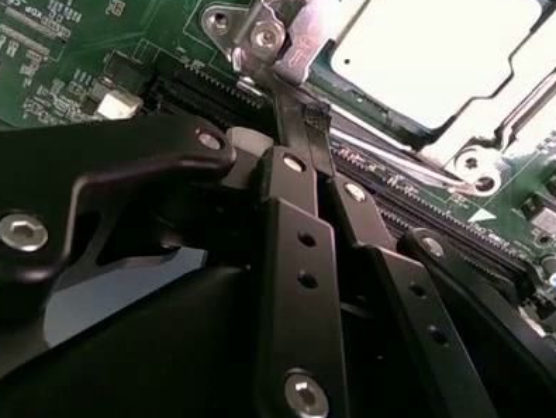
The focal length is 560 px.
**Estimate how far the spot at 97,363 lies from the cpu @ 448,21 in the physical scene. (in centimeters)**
11.5 cm.

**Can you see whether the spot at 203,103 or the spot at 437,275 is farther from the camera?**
The spot at 203,103.

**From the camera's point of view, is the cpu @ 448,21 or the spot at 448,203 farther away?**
The spot at 448,203.

